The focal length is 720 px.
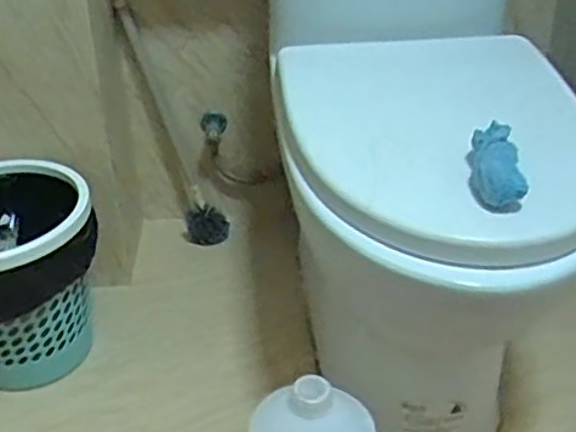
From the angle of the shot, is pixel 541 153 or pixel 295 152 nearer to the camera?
pixel 295 152

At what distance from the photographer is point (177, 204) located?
4.507 ft

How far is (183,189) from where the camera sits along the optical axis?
4.470 feet

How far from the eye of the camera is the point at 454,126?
1.193m

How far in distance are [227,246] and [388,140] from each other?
1.190 feet

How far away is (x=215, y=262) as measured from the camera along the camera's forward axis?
1338 millimetres

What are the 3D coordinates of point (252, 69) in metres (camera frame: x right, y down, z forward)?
(-0.063, -0.260, 1.276)

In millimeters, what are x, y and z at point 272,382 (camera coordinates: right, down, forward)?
(-25, 258, 1120)

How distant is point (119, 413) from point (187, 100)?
1.843ft

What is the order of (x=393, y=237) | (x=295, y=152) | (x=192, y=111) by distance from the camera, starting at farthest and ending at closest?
(x=192, y=111)
(x=295, y=152)
(x=393, y=237)

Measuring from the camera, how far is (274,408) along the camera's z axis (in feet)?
2.438

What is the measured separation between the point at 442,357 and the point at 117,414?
481 millimetres

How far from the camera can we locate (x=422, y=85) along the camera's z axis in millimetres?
1101

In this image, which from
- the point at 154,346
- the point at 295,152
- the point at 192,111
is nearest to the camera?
the point at 295,152

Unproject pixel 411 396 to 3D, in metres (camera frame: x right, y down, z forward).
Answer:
(0.152, 0.223, 0.909)

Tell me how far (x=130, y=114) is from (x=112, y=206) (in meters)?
0.193

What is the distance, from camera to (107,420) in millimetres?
1029

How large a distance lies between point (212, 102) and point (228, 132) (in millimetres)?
65

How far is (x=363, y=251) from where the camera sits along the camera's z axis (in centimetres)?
72.2

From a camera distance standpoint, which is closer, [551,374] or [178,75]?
[551,374]

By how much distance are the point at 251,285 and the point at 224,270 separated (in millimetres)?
62

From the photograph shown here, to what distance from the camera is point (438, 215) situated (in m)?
1.365
